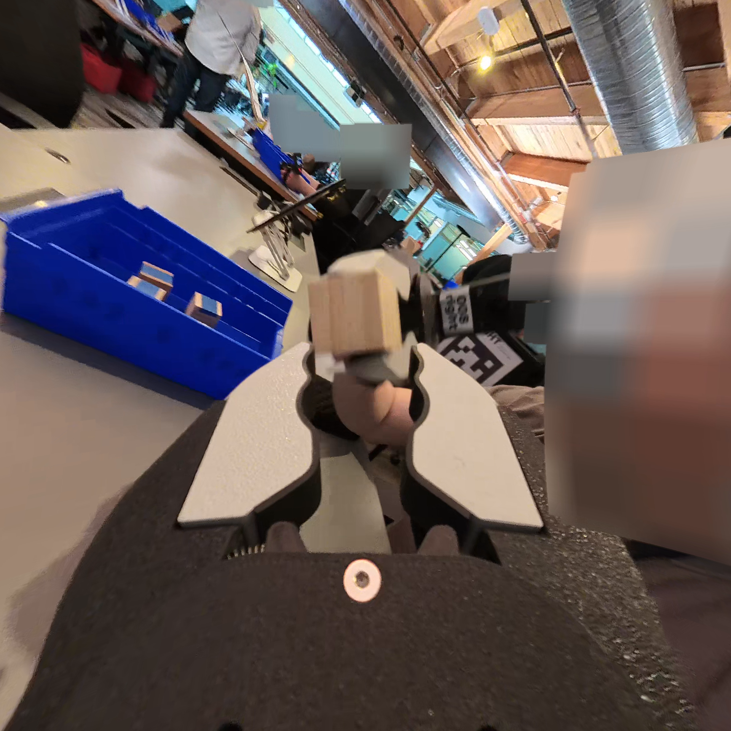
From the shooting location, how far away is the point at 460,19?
3.603 metres

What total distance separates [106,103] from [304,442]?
15.586 ft

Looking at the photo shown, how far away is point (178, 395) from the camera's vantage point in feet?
1.226

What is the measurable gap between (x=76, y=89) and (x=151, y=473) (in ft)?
5.620

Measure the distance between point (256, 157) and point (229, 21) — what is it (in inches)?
73.03

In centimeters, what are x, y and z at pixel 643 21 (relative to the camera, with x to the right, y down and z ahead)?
(158.7, -196.5, 175.0)

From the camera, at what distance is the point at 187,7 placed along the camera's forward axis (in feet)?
12.386

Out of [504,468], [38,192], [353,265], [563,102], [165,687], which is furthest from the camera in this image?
[563,102]

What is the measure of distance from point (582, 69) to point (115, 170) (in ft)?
14.573

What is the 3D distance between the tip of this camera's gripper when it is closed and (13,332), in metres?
0.377

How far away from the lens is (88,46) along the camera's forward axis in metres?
2.988

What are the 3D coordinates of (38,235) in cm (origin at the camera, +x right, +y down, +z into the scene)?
(-32.4, -12.9, 30.4)

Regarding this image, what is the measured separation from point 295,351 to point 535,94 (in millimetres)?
5496

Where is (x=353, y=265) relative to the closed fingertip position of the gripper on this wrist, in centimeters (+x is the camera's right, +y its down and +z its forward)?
(-0.6, -4.7, 2.4)

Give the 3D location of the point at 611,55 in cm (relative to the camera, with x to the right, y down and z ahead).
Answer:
(155.9, -196.5, 194.5)

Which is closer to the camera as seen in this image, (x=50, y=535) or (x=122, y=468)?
(x=50, y=535)

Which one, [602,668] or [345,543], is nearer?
[602,668]

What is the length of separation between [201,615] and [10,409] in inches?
13.52

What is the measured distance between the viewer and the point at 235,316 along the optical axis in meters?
0.542

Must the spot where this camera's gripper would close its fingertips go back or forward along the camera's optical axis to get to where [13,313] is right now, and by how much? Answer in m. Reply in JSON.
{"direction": "forward", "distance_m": 0.164}

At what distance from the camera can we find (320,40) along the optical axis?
4645 mm

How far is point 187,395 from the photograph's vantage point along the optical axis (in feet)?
1.260

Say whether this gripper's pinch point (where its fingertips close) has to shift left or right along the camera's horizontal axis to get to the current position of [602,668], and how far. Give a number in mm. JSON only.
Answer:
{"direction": "right", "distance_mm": 33}

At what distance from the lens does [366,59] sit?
4723 millimetres

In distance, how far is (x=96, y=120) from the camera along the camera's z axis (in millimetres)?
2634

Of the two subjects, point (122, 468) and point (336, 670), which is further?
point (122, 468)

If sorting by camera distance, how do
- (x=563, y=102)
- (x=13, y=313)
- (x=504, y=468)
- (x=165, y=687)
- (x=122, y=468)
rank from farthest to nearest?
(x=563, y=102) → (x=13, y=313) → (x=122, y=468) → (x=504, y=468) → (x=165, y=687)
